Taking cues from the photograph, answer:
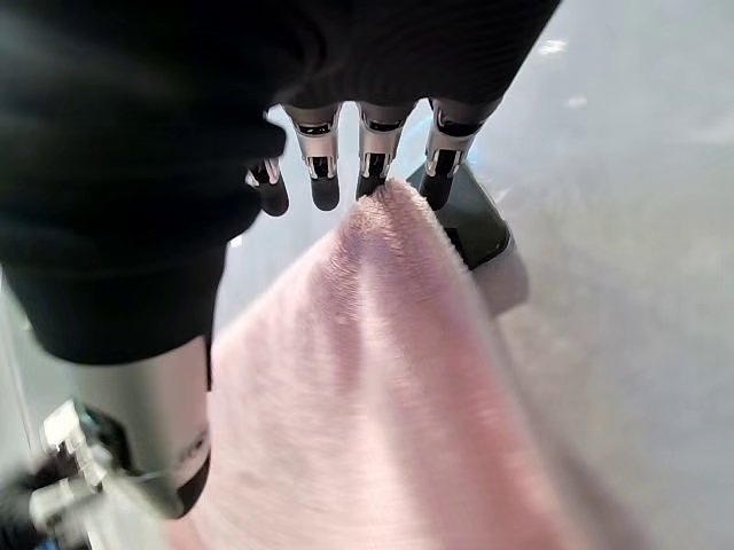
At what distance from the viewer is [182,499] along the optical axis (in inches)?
3.57

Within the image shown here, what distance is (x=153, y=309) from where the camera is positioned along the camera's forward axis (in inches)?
2.47

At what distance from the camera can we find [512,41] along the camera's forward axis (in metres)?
0.08

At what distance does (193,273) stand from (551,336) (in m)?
0.20

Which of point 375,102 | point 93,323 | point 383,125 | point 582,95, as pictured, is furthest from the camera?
point 582,95

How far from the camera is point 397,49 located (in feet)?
0.24

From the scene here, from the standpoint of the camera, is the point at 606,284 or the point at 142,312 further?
the point at 606,284

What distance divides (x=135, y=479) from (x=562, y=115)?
0.775 ft

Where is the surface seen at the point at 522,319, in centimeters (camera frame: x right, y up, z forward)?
(10.2, -1.6, 21.3)

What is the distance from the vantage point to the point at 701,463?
167 millimetres

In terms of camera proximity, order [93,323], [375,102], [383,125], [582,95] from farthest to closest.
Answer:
[582,95], [383,125], [375,102], [93,323]

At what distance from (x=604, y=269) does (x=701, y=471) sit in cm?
10.4

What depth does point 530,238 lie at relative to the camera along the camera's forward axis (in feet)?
0.68

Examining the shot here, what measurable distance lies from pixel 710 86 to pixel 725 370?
0.411 feet

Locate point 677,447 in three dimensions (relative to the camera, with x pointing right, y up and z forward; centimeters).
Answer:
(15.8, -7.5, 17.3)

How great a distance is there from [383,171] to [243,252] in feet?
0.81

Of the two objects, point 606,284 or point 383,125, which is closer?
point 383,125

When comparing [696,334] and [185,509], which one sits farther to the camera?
[696,334]

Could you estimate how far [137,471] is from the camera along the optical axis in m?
0.07

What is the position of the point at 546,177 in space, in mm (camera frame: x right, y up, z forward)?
(109, 63, 199)

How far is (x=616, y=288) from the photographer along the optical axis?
0.602 feet

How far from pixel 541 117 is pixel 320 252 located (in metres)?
0.14

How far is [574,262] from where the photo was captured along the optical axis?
194mm
